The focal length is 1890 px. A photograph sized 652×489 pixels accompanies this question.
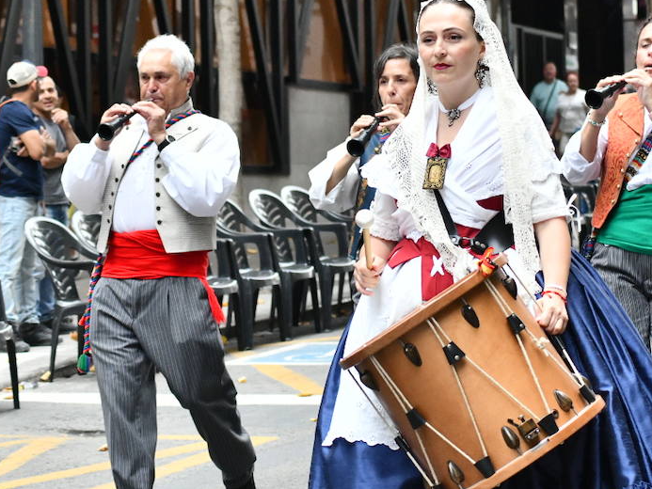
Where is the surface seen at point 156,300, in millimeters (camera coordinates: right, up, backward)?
(-650, -215, -7305)

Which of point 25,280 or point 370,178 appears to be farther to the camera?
point 25,280

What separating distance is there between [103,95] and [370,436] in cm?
1653

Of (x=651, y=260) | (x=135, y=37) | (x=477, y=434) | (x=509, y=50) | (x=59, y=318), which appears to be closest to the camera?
(x=477, y=434)

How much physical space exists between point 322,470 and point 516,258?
76cm

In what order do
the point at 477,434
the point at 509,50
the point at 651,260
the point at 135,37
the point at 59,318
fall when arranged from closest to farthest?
1. the point at 477,434
2. the point at 651,260
3. the point at 59,318
4. the point at 135,37
5. the point at 509,50

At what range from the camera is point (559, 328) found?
480cm

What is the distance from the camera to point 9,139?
517 inches

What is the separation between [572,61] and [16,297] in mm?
23357

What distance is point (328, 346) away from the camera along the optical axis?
13.4m

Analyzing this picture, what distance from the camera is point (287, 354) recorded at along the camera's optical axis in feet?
42.2

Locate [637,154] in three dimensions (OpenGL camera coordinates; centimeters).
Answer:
(111, 32, -674)

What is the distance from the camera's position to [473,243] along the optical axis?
506 centimetres

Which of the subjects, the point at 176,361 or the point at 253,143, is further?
the point at 253,143

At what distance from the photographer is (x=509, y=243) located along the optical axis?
5110mm

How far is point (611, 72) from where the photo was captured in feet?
121

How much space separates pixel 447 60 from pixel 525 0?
29.6 meters

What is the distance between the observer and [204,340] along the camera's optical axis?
7.35 metres

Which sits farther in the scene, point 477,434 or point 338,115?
point 338,115

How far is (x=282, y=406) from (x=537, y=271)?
5.57 meters

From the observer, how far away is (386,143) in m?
5.22

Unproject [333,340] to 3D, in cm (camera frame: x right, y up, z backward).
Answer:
(6, -70, -1380)

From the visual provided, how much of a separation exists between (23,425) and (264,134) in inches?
580
